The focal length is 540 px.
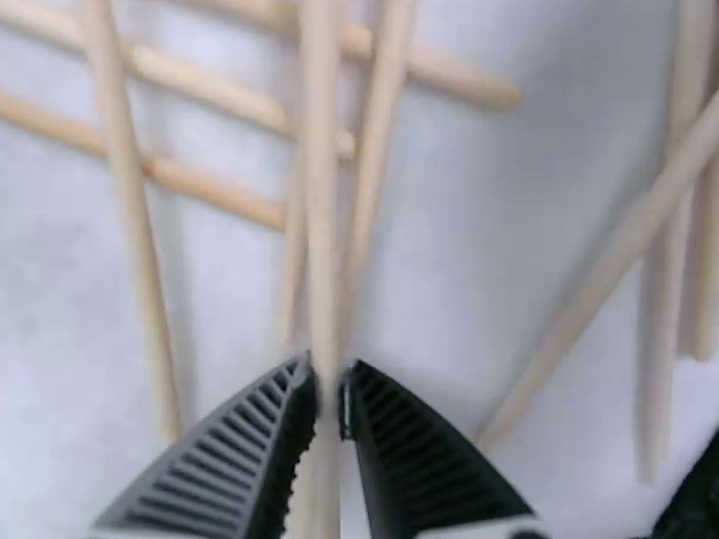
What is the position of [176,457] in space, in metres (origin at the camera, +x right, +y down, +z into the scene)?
(-0.032, 0.033, 0.094)

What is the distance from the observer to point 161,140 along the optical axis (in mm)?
114

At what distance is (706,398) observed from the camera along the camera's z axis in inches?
5.47

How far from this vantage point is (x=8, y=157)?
4.58 inches

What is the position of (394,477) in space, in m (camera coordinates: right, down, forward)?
(0.006, 0.036, 0.094)

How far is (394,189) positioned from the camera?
11.8 centimetres

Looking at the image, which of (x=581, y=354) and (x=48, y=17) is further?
(x=581, y=354)

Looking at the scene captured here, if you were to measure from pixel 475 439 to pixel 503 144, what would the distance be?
7.9 cm

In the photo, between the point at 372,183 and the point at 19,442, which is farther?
the point at 19,442

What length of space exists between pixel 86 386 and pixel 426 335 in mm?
90

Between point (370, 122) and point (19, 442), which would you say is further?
point (19, 442)

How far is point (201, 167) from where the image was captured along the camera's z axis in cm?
11.6

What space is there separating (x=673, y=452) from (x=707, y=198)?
7.1 centimetres

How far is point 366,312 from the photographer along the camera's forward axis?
13.1cm

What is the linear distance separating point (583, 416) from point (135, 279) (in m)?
0.118

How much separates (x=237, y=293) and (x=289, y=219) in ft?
0.077

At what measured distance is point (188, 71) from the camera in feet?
0.355

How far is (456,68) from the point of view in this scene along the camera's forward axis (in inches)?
4.23

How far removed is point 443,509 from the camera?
0.285 feet

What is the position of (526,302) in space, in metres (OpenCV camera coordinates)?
(0.040, 0.008, 0.129)

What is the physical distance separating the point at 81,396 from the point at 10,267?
0.039 m
